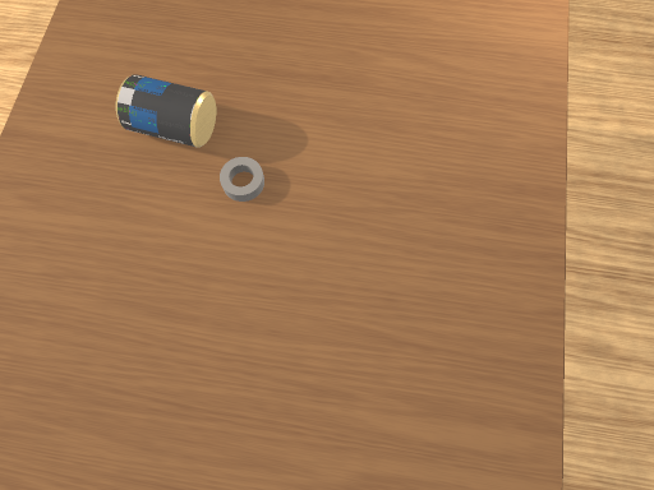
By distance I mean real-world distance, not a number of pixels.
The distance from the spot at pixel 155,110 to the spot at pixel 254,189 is 16 cm.
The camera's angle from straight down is 20 deg.
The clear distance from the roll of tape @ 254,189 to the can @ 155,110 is 4 cm.
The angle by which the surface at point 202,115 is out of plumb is 2 deg.
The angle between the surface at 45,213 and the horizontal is 0 deg.
